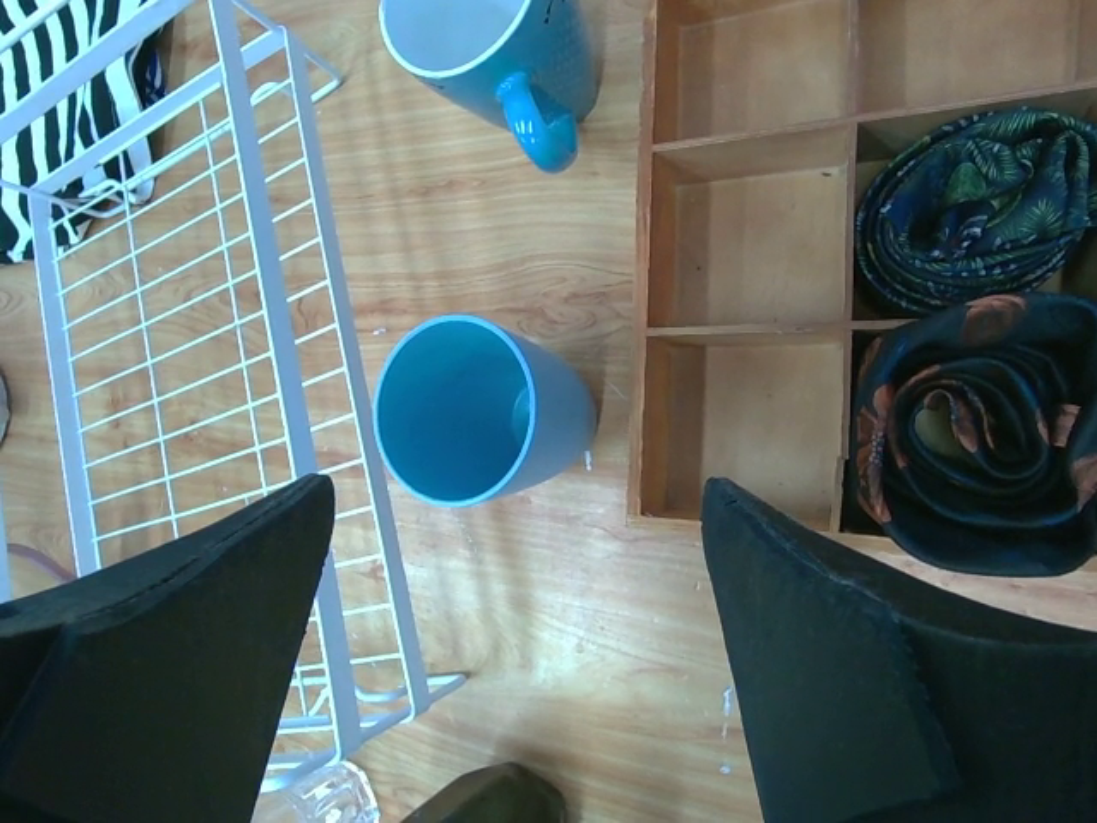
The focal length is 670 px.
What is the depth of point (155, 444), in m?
0.505
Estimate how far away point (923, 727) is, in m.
0.064
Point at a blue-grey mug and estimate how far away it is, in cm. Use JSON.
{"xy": [511, 60], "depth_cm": 28.2}
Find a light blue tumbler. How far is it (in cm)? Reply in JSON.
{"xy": [482, 415], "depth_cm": 35.2}
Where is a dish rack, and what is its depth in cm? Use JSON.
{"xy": [203, 355], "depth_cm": 48.7}
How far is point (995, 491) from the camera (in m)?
0.239
